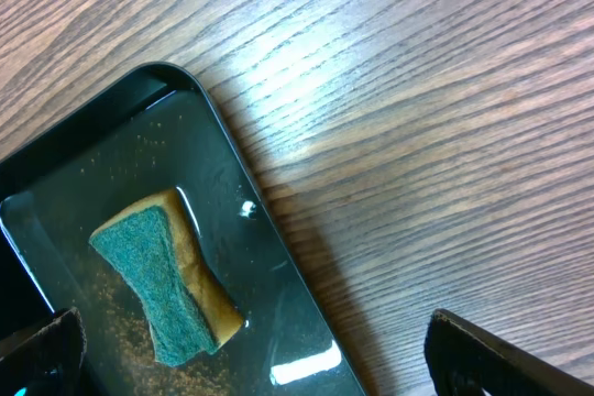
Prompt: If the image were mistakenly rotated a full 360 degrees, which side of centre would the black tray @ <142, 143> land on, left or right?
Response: left

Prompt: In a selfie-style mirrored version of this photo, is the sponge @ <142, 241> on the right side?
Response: yes

